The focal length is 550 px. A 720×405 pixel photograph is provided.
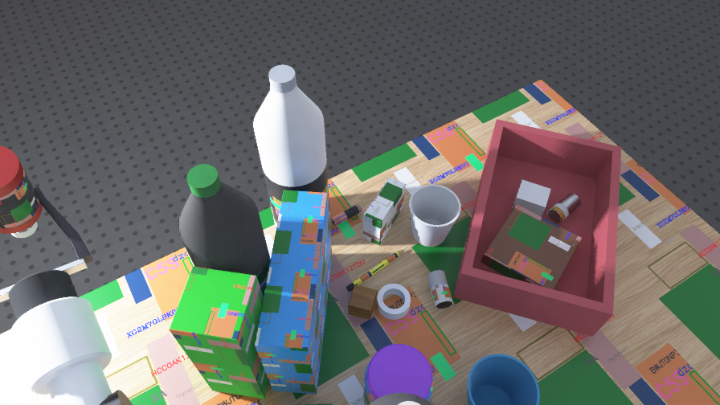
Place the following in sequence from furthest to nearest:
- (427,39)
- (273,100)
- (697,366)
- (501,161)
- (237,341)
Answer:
(427,39) > (501,161) > (697,366) > (273,100) > (237,341)

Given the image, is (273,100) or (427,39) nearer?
(273,100)

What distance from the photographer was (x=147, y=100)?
203.9 cm

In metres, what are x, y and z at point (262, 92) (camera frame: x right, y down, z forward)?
(-0.366, -0.412, 2.068)

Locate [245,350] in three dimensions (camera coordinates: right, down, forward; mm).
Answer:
(-122, 159, 589)

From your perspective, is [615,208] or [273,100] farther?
[615,208]

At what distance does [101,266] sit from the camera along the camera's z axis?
64.58 inches

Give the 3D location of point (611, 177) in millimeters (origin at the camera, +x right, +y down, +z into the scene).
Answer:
(384, -37, 842)

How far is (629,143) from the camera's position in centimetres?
193.4

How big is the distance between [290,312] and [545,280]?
38.7 centimetres

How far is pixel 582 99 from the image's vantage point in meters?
2.059

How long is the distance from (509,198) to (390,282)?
253 mm

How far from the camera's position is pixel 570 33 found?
228.1 centimetres

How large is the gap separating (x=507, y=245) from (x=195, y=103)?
1.526m

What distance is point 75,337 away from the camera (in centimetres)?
53.0

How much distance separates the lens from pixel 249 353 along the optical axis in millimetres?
608

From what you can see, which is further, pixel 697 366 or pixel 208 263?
pixel 697 366

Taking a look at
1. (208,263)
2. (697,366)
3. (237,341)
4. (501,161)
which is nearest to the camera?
(237,341)

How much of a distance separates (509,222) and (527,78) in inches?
56.38

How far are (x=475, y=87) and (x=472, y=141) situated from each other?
117.7 centimetres

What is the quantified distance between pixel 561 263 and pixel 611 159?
7.62 inches

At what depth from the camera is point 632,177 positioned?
93.8 centimetres

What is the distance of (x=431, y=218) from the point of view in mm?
881
